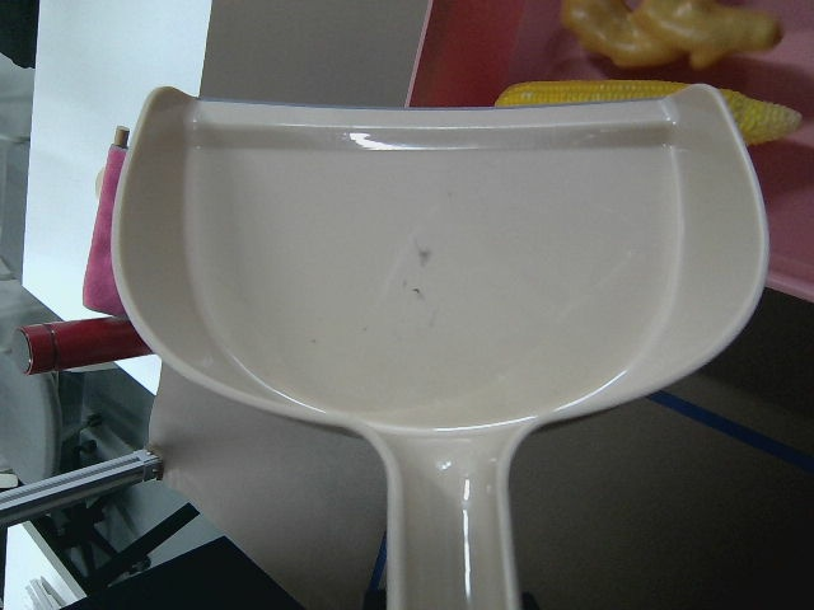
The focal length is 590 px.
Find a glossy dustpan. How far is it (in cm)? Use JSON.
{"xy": [433, 281], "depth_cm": 23.1}
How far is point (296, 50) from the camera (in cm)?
58.1
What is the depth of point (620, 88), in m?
0.365
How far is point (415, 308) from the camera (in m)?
0.227
